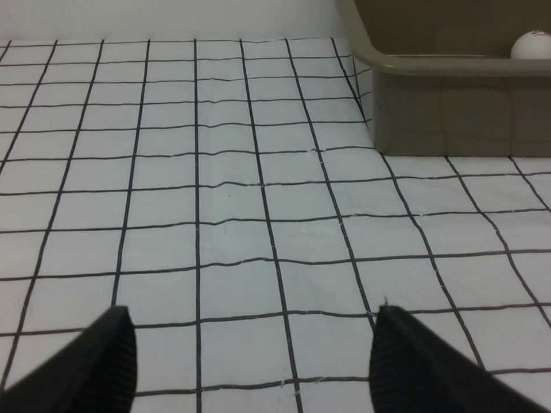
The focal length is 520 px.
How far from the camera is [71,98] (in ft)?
1.46

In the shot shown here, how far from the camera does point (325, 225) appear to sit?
33.8 centimetres

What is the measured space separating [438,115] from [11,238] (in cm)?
30.0

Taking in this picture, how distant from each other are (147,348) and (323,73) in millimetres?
331

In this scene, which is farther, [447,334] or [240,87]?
[240,87]

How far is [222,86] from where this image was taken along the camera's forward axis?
47.2 cm

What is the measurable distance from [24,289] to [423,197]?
26.2cm

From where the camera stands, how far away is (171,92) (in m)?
0.46

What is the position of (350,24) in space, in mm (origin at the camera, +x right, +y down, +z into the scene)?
(57, -140, 406)

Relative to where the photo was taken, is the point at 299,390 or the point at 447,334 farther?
the point at 447,334

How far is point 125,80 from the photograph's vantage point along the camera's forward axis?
0.47 meters

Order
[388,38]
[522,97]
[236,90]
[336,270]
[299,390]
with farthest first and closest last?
1. [388,38]
2. [236,90]
3. [522,97]
4. [336,270]
5. [299,390]

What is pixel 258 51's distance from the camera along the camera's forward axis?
52.8 centimetres

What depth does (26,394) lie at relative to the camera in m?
0.08

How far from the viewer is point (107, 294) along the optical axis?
0.29 meters

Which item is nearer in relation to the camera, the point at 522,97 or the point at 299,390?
the point at 299,390

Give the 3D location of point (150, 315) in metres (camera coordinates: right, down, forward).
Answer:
(-0.068, 0.059, 0.277)

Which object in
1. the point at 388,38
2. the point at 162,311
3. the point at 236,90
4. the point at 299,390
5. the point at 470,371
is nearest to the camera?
the point at 470,371

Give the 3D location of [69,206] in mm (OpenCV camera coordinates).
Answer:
(-138, 0, 340)

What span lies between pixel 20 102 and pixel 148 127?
0.12 metres

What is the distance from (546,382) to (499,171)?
0.17 m

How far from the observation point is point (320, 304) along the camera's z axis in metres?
0.29

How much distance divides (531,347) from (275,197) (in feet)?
0.57
